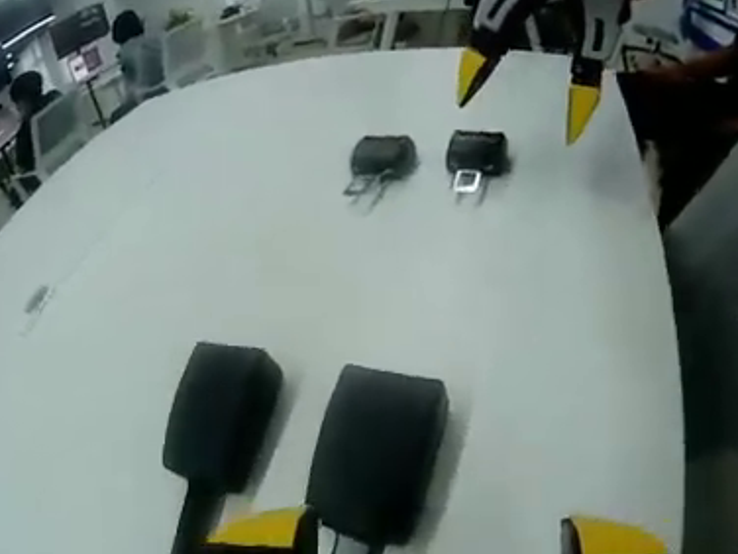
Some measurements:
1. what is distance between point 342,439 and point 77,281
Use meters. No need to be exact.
Around 0.34 meters, point to point.
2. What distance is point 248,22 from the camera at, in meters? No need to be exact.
The camera is 3.19 meters from point 248,22.
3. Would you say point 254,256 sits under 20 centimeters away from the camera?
nope
